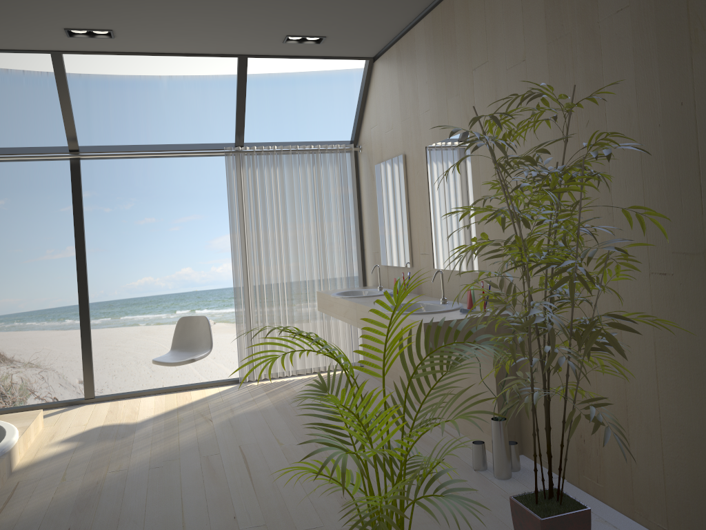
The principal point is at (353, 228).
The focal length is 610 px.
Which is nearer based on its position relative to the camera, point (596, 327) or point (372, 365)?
point (372, 365)

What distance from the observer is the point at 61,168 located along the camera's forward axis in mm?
14342

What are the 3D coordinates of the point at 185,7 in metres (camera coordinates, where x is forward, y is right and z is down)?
(3.85, -1.05, -1.39)

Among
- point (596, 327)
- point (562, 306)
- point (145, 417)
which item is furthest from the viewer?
point (145, 417)

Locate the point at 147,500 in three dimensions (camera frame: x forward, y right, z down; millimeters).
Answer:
(3056, -1027, 1362)

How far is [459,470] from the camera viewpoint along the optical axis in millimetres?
3168

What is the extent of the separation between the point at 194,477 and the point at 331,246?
2.68 metres

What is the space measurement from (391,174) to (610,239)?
252 cm

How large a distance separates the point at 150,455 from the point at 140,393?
159 centimetres

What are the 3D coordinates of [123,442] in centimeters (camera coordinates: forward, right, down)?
(402, -151, 140)

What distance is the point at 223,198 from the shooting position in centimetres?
1547

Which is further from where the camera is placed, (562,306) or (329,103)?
(329,103)

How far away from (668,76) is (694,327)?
911 millimetres

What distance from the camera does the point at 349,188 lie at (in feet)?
18.8

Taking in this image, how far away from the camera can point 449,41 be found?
3871 mm

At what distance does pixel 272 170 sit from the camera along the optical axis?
5529 mm

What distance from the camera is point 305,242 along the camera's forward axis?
18.4 feet

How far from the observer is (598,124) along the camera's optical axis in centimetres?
259

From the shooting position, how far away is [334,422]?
13.5 feet

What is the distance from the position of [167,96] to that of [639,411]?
14.6 m

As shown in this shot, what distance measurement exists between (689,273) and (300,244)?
3751mm

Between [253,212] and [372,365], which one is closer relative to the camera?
[372,365]

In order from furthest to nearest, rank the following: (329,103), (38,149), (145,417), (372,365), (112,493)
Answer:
(329,103) > (38,149) > (145,417) > (112,493) > (372,365)
